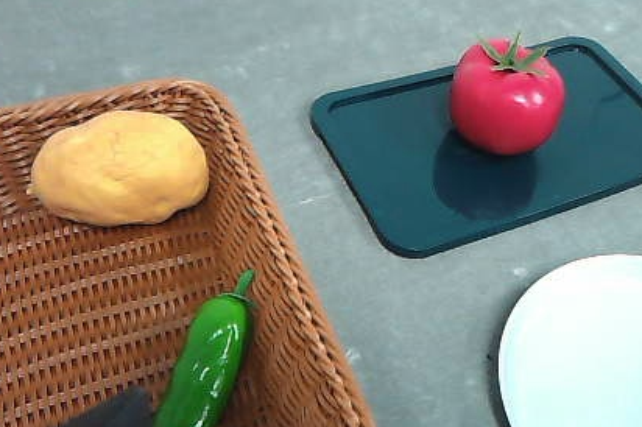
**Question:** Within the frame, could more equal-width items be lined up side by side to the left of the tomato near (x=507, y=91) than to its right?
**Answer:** yes

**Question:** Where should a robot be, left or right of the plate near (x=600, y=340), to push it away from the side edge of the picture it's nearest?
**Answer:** right

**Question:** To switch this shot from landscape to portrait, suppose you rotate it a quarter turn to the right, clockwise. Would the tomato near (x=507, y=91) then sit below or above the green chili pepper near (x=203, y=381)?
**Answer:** below

